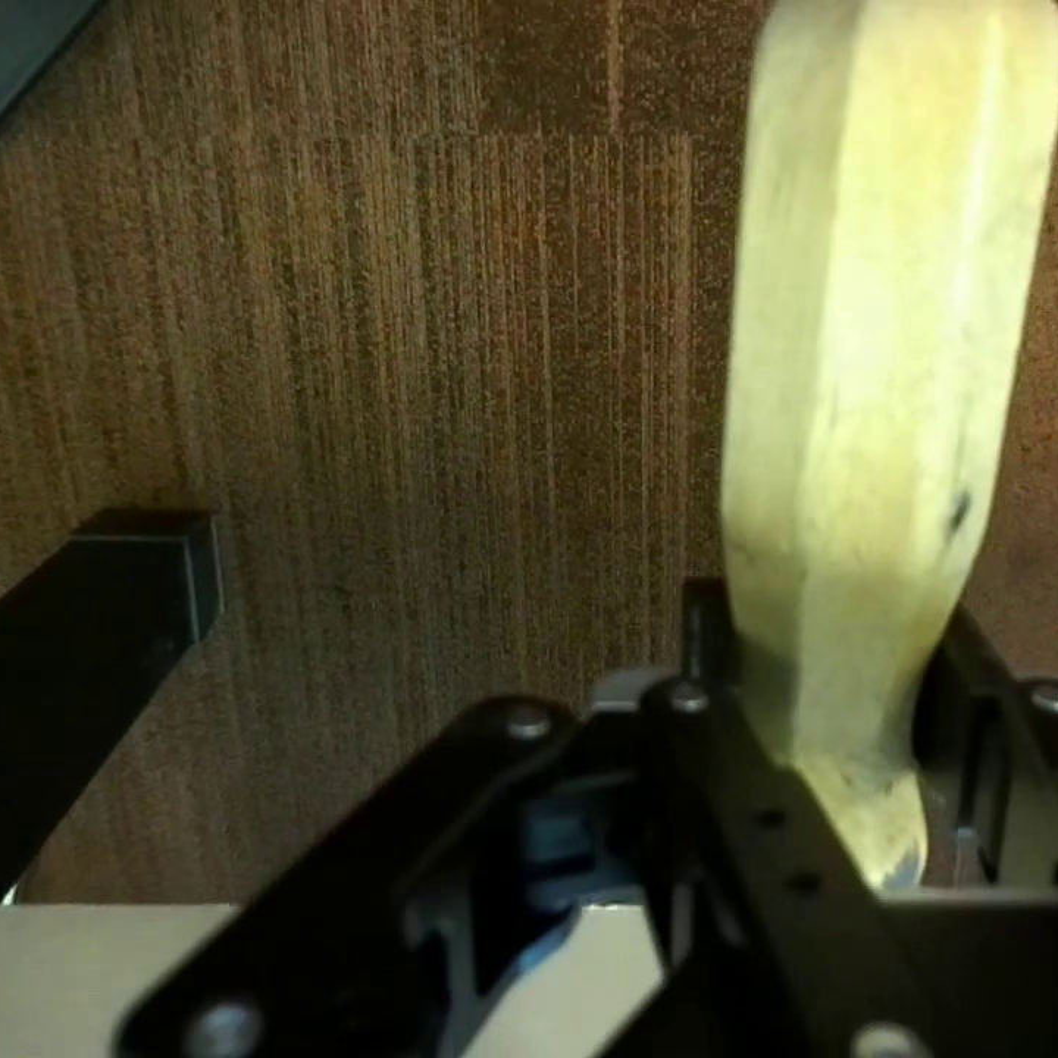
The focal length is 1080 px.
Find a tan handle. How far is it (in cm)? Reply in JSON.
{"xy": [908, 85], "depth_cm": 10.6}
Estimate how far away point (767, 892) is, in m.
0.087
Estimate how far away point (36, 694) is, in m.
0.730
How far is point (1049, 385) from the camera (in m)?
1.009
